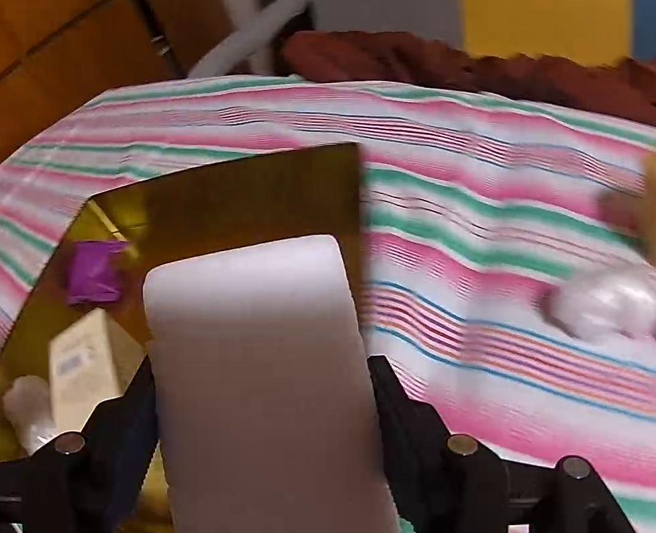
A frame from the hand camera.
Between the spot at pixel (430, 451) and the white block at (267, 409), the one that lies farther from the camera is the white block at (267, 409).
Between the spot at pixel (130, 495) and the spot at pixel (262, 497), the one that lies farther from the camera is the spot at pixel (262, 497).
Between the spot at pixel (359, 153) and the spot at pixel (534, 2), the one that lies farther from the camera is the spot at pixel (534, 2).
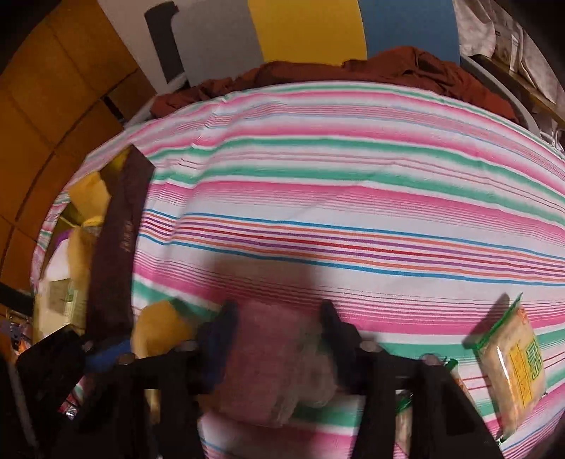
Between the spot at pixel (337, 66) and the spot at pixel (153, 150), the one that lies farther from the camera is the spot at pixel (153, 150).
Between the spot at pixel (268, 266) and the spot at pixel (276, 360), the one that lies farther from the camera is the spot at pixel (268, 266).
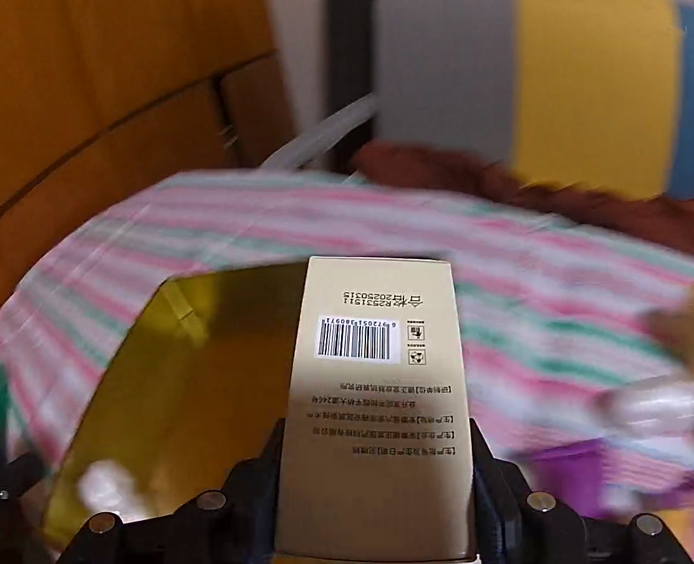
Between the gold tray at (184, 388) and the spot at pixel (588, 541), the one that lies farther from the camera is the gold tray at (184, 388).
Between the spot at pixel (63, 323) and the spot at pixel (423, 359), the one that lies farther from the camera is the spot at pixel (63, 323).
